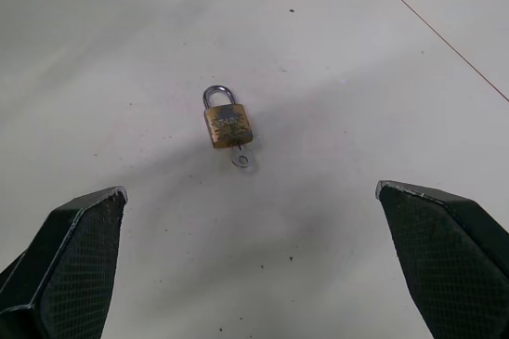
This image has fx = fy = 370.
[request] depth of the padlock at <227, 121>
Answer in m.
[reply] Estimated at 0.209 m.
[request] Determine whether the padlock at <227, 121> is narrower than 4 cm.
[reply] yes
